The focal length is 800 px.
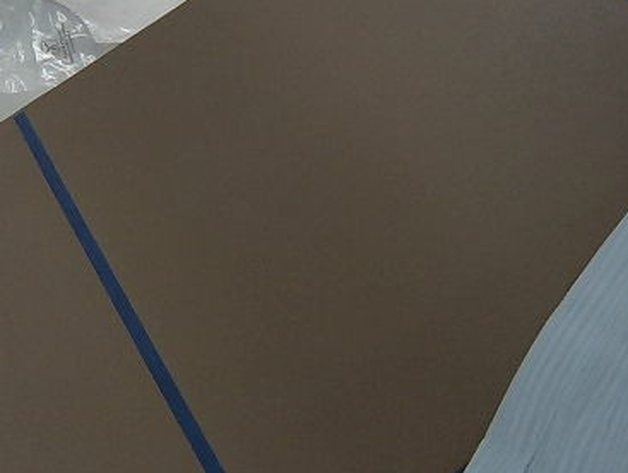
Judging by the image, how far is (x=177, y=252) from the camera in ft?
1.734

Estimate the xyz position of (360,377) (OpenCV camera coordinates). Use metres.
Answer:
(0.027, 0.083, 0.475)

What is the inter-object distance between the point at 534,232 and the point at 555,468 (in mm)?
137

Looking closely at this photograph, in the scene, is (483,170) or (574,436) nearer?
(574,436)

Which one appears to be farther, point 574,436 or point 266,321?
point 266,321

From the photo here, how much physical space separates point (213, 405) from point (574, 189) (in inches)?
10.09

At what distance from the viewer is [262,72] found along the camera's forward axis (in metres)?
0.574

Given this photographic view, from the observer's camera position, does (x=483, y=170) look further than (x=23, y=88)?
No

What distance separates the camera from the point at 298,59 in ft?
1.880

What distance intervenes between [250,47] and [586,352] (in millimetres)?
312

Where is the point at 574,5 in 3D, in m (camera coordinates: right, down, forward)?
(0.178, -0.158, 0.550)

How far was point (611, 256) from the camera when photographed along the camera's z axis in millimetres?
478

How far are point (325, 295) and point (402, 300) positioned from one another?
0.047 metres

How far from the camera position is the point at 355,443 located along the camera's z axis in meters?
0.462

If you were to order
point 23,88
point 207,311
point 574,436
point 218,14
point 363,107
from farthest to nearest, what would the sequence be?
point 23,88 → point 218,14 → point 363,107 → point 207,311 → point 574,436

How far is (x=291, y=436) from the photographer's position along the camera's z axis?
469 millimetres

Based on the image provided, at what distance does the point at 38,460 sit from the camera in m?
0.489

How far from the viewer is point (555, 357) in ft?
1.510

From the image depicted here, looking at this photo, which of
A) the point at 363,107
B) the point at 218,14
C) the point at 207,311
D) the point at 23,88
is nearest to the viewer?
the point at 207,311

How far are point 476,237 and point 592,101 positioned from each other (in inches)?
4.69

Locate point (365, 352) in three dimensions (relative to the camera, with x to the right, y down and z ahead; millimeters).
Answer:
(30, 68, 481)

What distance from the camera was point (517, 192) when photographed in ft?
1.654

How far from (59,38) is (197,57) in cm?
18.2
